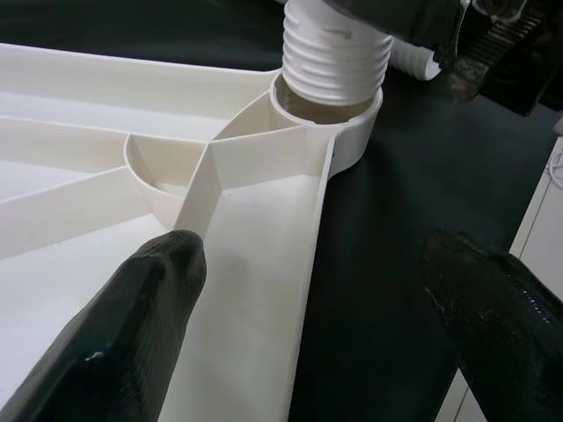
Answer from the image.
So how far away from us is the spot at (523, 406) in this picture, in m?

0.064m, roughly.

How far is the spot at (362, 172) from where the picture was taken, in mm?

It's roughly 213mm from the lens.

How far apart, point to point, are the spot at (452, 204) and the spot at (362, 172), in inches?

About 2.1in, straight-line.

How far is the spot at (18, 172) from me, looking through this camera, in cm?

Roughly 19.5cm from the viewpoint.

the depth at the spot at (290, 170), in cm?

Roughly 18.4cm.

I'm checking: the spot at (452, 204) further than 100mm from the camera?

yes

